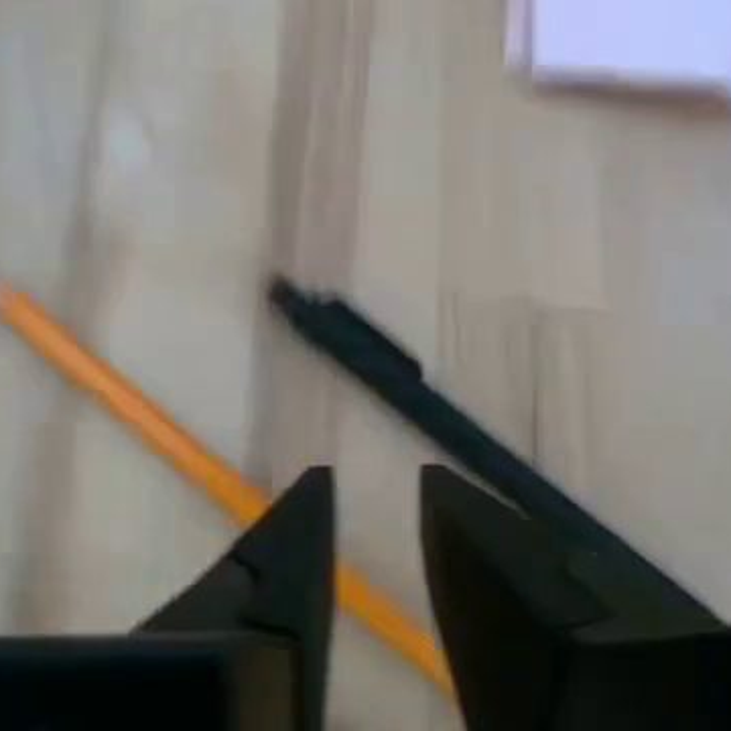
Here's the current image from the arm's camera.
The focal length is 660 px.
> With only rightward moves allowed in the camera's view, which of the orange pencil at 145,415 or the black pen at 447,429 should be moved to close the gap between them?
the orange pencil
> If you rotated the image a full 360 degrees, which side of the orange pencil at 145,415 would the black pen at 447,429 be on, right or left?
right
